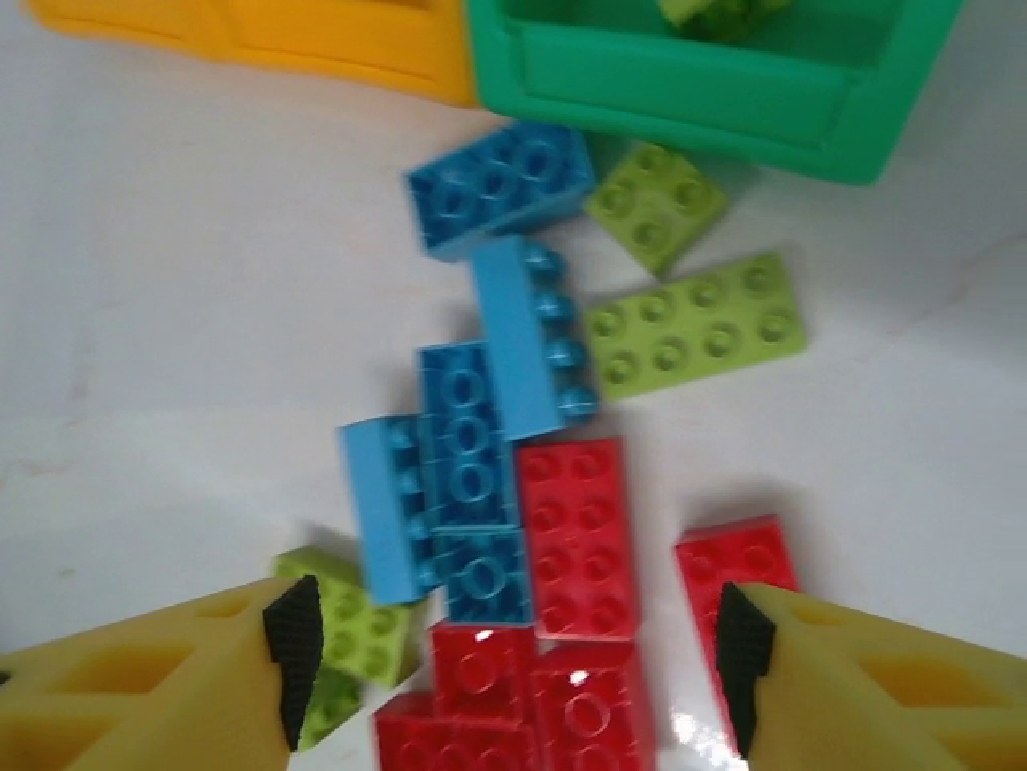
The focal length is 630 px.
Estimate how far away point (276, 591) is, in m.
0.08
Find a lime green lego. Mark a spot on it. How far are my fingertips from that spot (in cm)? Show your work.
Where the fingertips would meet: at (519, 611), depth: about 9.4 cm
Lime green lego: at (722, 320), depth: about 19.6 cm
Forward = object depth - fingertip depth = 19.6 - 9.4 = 10.2 cm
Right of the fingertips: about 6.5 cm
Down from the fingertips: about -5.4 cm
Straight-line distance = sqrt(forward^2 + right^2 + down^2) = sqrt(10.2^2 + 6.5^2 + (-5.4)^2) = 13.2 cm
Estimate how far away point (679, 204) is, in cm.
18.9
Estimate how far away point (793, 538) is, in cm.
19.6
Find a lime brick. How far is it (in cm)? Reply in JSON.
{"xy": [373, 641], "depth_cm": 23.2}
